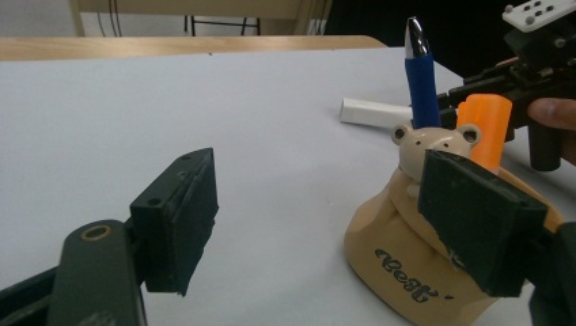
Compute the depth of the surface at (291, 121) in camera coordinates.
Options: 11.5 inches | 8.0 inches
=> 11.5 inches
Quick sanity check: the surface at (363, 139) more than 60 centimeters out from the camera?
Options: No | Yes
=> No
